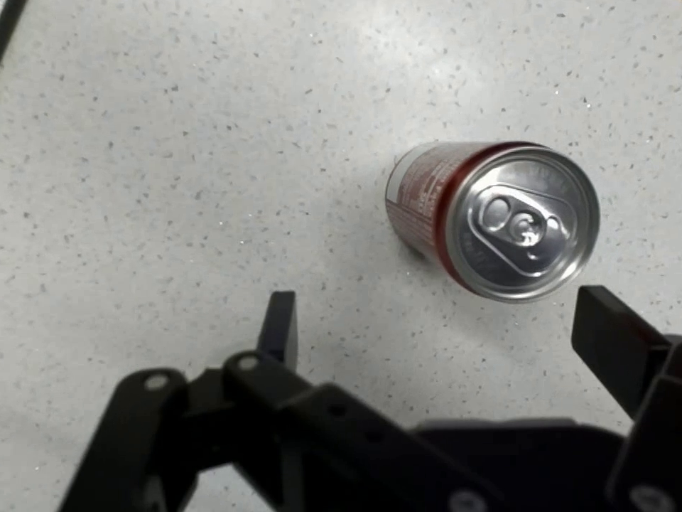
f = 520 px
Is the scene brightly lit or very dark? Brightly lit
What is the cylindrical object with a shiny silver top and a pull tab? It is a drink can.
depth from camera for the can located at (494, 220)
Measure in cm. ~17.5 centimetres
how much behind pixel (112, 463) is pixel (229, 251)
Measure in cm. ~18.5 centimetres
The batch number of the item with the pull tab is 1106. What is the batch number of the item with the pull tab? 1106
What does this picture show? A red and silver drink can stands on a pale speckled surface, with the black fingers of a gripper in the foreground.
